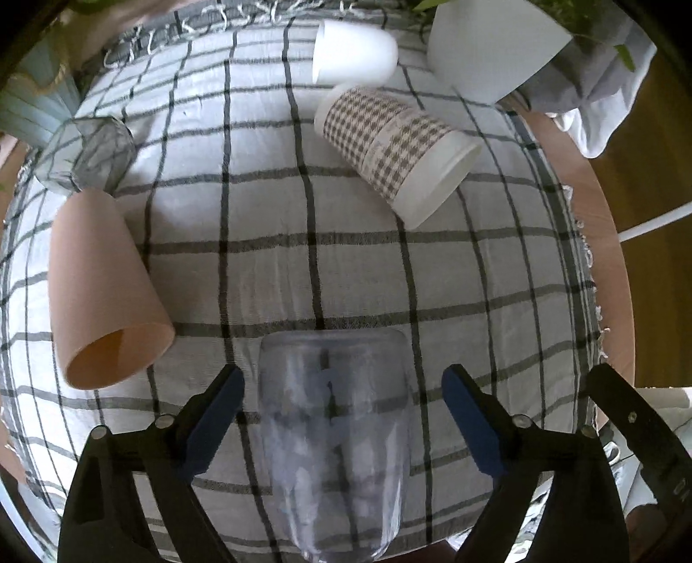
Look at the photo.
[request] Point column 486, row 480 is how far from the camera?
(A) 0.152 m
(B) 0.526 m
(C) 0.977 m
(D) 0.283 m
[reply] A
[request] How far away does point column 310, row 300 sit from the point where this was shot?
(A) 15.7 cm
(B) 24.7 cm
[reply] A
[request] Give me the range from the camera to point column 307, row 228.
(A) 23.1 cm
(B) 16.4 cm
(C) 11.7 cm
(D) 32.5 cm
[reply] B
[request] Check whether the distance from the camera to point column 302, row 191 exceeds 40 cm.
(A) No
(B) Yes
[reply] A
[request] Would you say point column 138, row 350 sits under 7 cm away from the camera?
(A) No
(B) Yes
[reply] A
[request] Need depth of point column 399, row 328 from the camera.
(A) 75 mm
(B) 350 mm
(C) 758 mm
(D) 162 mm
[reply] D
